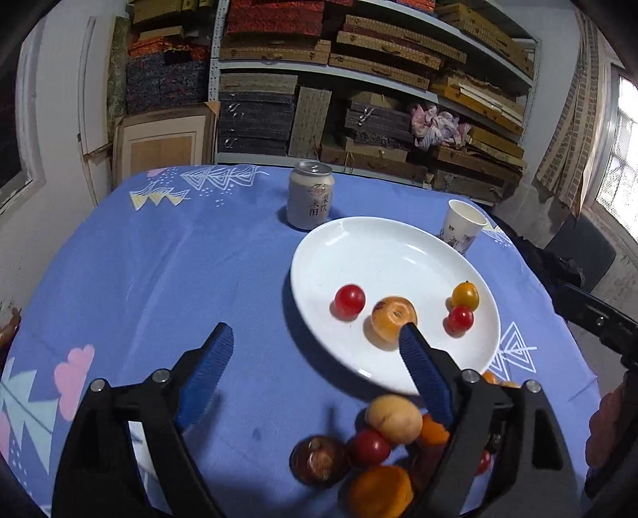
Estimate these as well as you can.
**How wide does the hand have to open to take the small round red tomato at (351, 297)?
Options: 0.030 m | 0.066 m**
0.030 m

**When you look at this picture and think about how far things are from the camera, which would you say is nearer, the dark brown wrinkled fruit at (319, 461) or the can at (311, 180)?
Options: the dark brown wrinkled fruit | the can**
the dark brown wrinkled fruit

